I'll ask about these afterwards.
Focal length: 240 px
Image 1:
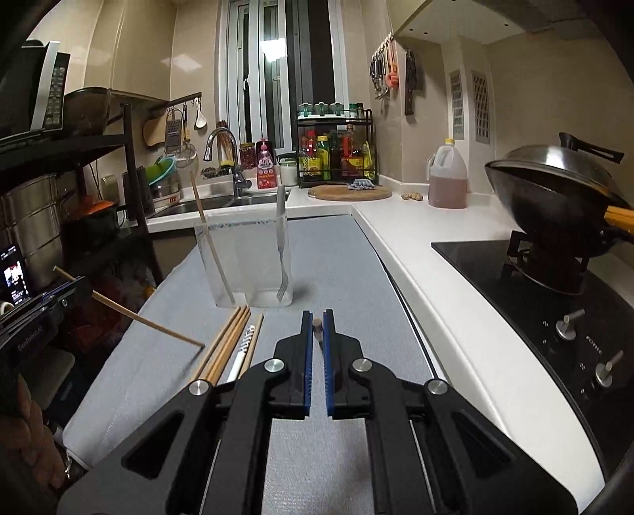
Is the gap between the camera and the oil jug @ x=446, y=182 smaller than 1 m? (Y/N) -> Y.
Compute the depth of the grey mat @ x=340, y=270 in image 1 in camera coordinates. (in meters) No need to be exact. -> 0.49 m.
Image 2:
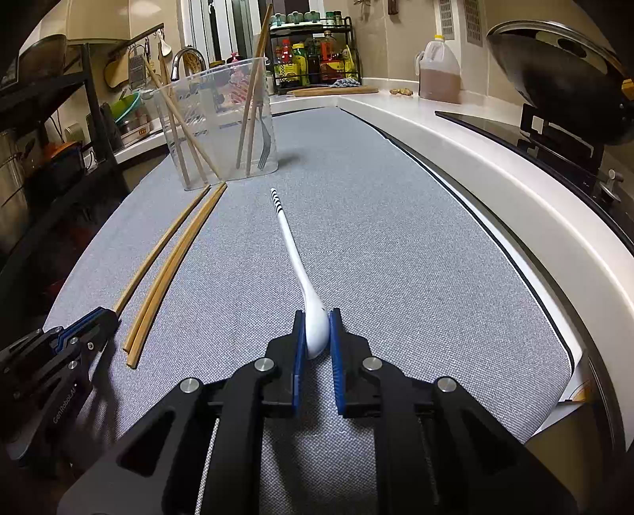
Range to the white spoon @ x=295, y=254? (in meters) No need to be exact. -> 0.17 m.
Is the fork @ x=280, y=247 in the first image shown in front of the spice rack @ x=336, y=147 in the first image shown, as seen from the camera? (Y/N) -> Y.
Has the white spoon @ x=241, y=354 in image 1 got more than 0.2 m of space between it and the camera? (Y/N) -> Y.
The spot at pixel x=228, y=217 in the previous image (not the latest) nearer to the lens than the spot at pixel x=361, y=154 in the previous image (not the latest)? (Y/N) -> Y.
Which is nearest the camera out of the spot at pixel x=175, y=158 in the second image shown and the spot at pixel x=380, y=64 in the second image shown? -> The spot at pixel x=175, y=158 in the second image shown.
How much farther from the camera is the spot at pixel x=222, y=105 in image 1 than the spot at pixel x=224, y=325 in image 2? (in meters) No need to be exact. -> 1.05 m.
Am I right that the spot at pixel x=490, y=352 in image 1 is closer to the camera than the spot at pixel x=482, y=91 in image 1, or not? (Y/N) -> Y.
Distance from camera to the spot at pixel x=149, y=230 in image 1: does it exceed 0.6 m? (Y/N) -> Y.
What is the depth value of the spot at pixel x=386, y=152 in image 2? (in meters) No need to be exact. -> 0.31 m.
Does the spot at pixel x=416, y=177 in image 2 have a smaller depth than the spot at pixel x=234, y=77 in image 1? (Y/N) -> Y.
